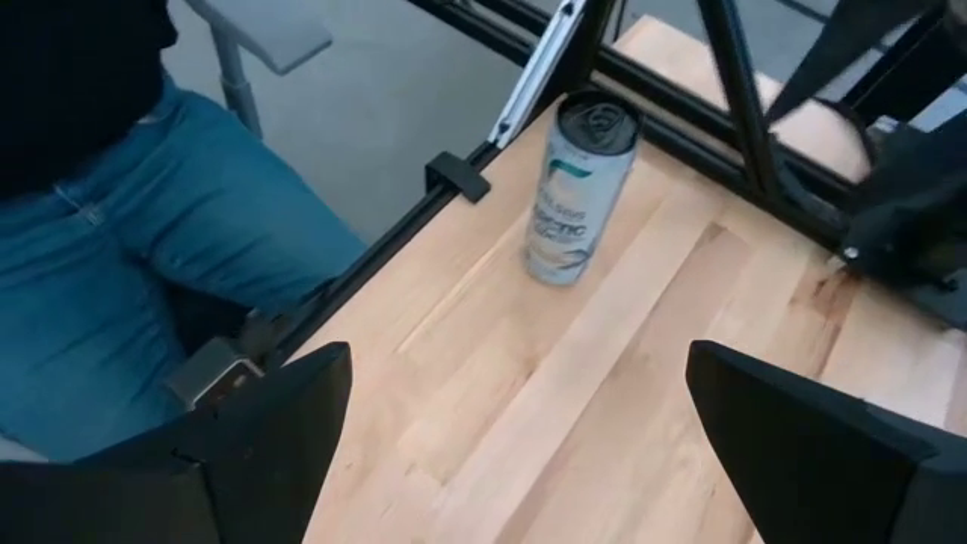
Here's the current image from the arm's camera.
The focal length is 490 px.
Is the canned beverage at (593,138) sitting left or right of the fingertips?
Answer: Right
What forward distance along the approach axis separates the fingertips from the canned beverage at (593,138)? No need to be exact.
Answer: 8 in
